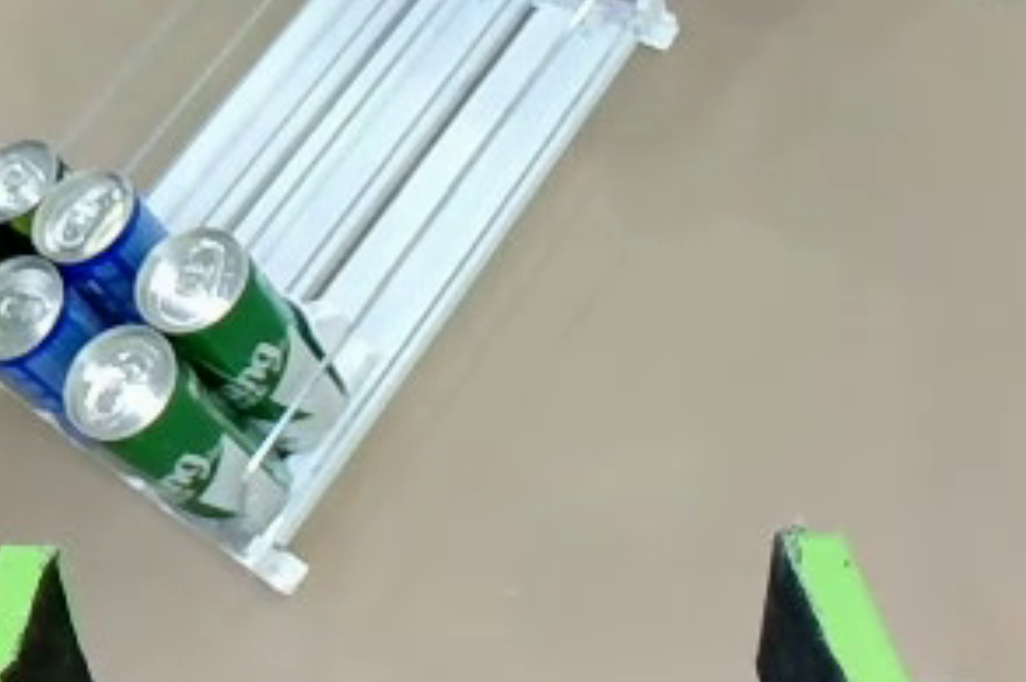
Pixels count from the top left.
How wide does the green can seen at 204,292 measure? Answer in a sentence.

For the green can seen at 204,292, the width is 4.9 cm.

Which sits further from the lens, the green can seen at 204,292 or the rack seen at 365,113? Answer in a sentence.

Measured from the camera, the farther of the rack seen at 365,113 and the green can seen at 204,292 is the rack.

